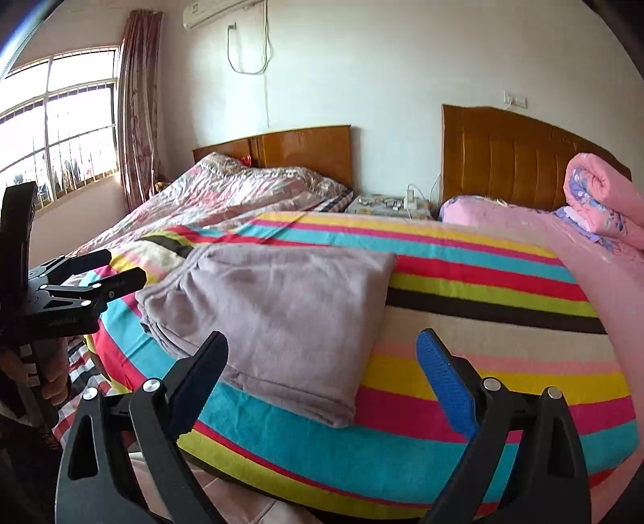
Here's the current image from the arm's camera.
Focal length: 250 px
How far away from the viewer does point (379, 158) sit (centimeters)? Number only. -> 158.5
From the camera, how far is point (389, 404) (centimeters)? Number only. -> 20.5
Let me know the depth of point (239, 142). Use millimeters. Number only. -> 1797
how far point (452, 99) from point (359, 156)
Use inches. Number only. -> 31.7
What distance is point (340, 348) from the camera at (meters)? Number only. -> 0.210
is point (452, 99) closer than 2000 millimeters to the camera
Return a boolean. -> True
